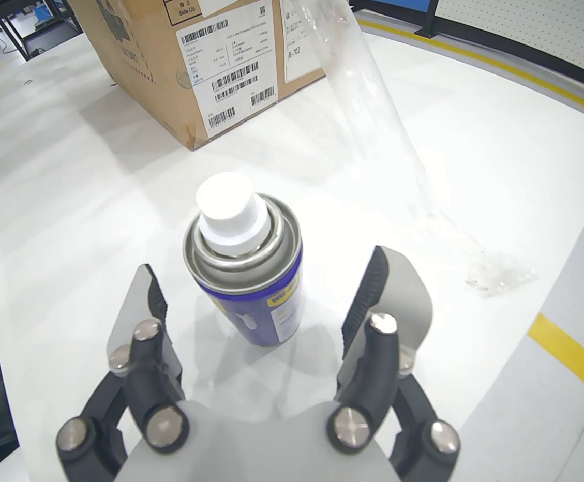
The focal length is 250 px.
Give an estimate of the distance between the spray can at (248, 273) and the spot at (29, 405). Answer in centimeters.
About 19.4 cm.

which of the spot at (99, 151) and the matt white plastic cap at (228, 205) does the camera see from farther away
The spot at (99, 151).

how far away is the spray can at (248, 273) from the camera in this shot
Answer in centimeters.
About 9.1 cm.

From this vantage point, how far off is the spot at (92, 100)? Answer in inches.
About 13.9 in.

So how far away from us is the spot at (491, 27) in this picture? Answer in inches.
About 60.6 in.

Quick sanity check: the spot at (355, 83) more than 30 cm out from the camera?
No.

